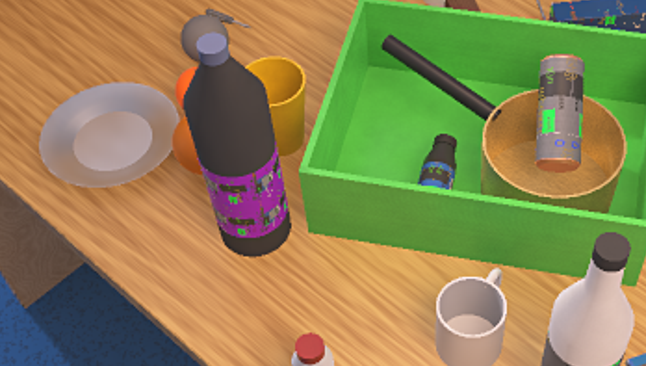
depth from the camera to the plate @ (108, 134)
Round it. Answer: 133 cm
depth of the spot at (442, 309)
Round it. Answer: 107 cm
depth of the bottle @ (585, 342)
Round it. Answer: 86 cm
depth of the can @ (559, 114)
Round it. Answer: 112 cm
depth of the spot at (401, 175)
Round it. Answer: 124 cm
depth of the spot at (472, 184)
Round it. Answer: 122 cm
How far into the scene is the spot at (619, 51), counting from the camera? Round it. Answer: 122 cm
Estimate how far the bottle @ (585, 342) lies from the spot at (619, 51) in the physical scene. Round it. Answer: 50 cm
